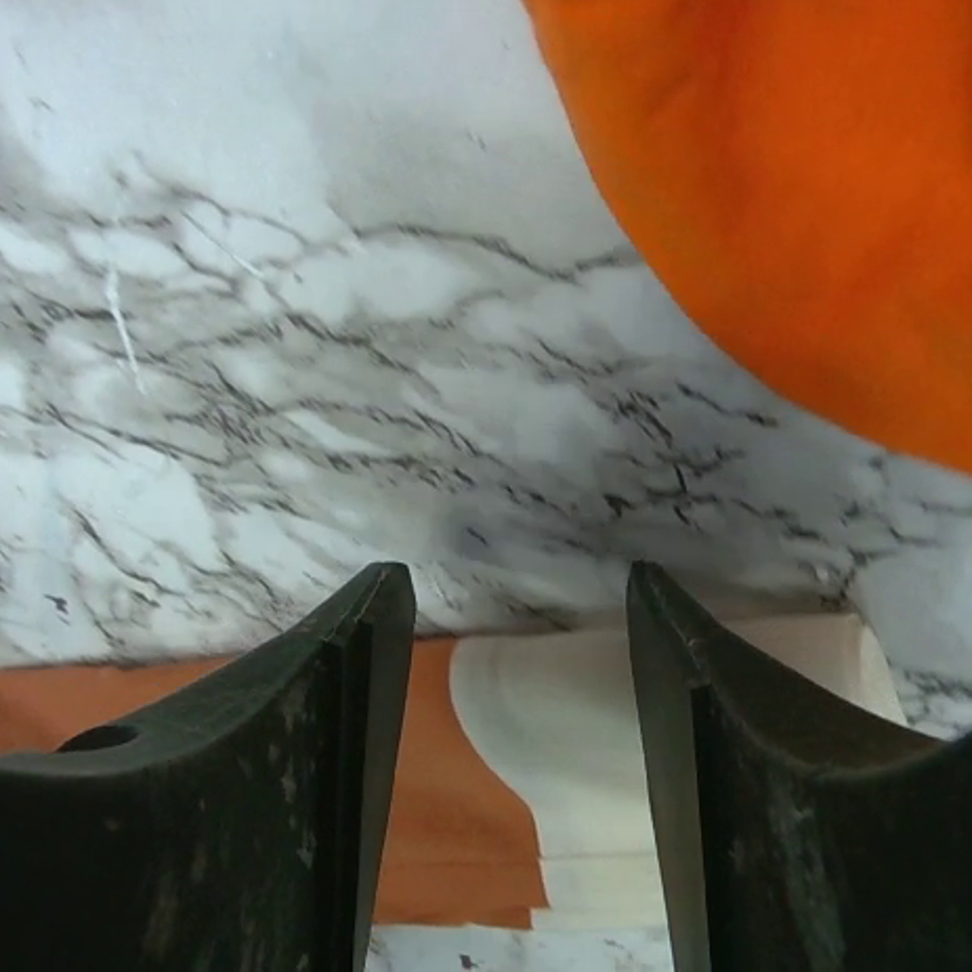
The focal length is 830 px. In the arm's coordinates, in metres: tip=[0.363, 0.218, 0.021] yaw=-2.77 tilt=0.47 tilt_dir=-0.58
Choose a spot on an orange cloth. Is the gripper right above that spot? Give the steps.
Orange cloth: at (920, 185)
Going straight down, the gripper lands at: (534, 556)
Error right in the picture ≈ 0.055 m
Error up in the picture ≈ 0.070 m
Picture right, in the arm's axes = (cos(yaw), sin(yaw)) = (cos(-2.77), sin(-2.77)) = (-0.932, -0.363)
Picture up, in the arm's axes = (-sin(yaw), cos(yaw)) = (0.363, -0.932)
Move = error right * picture right + error up * picture up = 0.055 * (-0.932, -0.363) + 0.070 * (0.363, -0.932) = (-0.026, -0.085) m
New position = tip + move = (0.363, 0.218) + (-0.026, -0.085) = (0.337, 0.133) m
Distance to move = sqrt((-0.026)^2 + (-0.085)^2) = 0.089 m
Lined up (within 0.02 m)? 0.089 >= 0.02, so no
